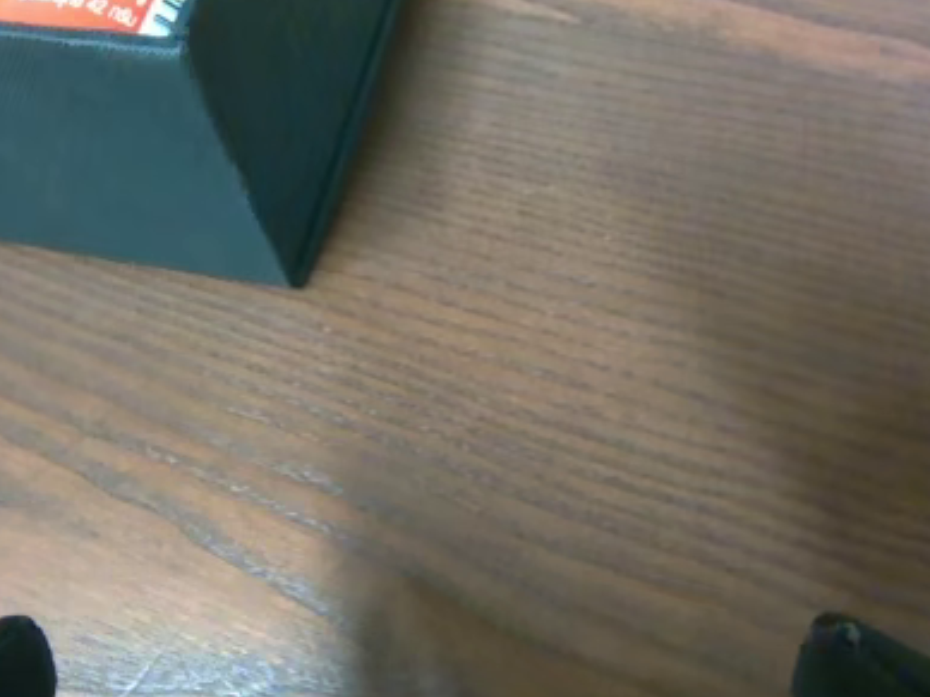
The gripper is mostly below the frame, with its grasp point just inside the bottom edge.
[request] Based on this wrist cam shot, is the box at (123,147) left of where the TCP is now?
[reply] yes
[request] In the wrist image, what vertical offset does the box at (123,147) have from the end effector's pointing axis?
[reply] up: 2.0 inches
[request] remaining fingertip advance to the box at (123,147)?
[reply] 3.4 inches
